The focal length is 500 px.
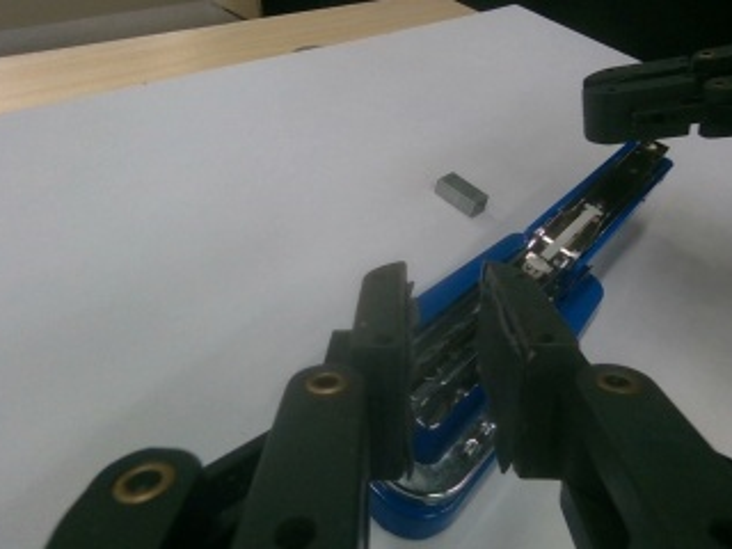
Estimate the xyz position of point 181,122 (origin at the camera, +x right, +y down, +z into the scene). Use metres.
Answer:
(-0.093, -0.078, 0.258)

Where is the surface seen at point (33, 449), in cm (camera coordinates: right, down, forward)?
(-9.0, 4.7, 13.9)

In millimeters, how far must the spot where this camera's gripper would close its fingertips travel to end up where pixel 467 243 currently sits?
121

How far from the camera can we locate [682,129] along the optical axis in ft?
0.598

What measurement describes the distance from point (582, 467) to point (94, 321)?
0.516 feet

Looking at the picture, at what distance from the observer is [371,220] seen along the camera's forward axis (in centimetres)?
22.8

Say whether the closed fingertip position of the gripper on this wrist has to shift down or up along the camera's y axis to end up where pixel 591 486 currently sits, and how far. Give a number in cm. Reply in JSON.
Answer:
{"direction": "down", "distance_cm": 2.2}

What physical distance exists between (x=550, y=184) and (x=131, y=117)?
0.734ft

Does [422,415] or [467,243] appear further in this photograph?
[467,243]

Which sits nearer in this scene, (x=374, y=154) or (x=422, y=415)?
(x=422, y=415)

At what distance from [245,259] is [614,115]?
0.515 feet

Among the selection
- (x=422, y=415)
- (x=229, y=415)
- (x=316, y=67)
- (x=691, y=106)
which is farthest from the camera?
(x=316, y=67)

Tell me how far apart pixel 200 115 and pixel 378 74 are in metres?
0.131

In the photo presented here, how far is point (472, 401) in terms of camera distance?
14.4 cm

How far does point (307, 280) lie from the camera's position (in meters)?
0.196

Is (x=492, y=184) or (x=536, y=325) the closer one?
(x=536, y=325)

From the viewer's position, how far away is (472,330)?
15.2 centimetres

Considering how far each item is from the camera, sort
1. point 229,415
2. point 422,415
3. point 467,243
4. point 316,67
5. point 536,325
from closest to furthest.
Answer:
point 536,325 → point 422,415 → point 229,415 → point 467,243 → point 316,67

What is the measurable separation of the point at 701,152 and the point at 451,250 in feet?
0.795

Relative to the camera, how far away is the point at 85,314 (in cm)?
17.1

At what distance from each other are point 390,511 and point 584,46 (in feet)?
1.547

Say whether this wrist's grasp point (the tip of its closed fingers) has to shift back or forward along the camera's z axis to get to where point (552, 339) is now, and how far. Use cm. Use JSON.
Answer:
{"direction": "back", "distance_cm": 3.7}

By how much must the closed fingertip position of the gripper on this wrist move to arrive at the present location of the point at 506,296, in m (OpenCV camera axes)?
(0.009, -0.003, -0.022)

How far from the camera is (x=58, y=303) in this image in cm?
17.3

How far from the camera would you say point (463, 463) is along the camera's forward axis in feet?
0.446

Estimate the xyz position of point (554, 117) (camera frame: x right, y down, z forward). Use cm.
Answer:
(13.1, -10.9, 33.7)

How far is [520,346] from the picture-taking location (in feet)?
0.253
